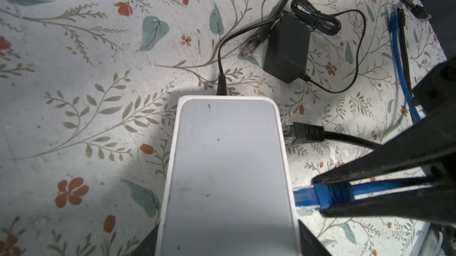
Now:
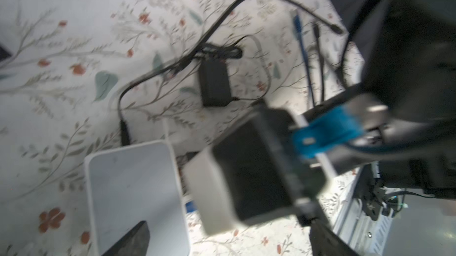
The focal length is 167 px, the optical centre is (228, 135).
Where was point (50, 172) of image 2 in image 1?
[78, 131]
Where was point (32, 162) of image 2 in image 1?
[58, 112]
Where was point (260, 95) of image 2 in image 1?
[329, 80]
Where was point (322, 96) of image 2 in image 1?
[400, 93]
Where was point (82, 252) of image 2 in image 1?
[104, 242]
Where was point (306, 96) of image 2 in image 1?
[380, 91]
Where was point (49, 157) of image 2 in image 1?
[78, 111]
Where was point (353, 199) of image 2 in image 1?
[430, 231]
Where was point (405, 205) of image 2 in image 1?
out of view
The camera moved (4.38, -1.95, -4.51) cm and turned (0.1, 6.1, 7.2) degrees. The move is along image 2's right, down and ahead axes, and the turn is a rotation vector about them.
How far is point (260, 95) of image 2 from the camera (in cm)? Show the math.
In image 1: (329, 80)
Lens distortion: small
Without the rotation = (329, 80) rotated by (-0.1, -6.1, -7.2) degrees = (299, 73)
Shift in x = 299 − 260 = 39 px
Pixels from centre = 299 − 228 = 71 px
Depth = (focal length × move right − pixels from centre × move ahead) ÷ shift = (167 × 4.38 − 71 × (-4.51)) ÷ 39 = (731.46 − (-320.21)) ÷ 39 = 1051.67 ÷ 39 = 27.0 cm
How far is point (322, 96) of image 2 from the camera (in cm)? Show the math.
In image 1: (400, 93)
Lens distortion: small
Without the rotation = (400, 93) rotated by (-0.1, -6.1, -7.2) degrees = (361, 79)
Shift in x = 361 − 322 = 39 px
Pixels from centre = 361 − 228 = 133 px
Depth = (focal length × move right − pixels from centre × move ahead) ÷ shift = (167 × 4.38 − 133 × (-4.51)) ÷ 39 = (731.46 − (-599.83)) ÷ 39 = 1331.29 ÷ 39 = 34.1 cm
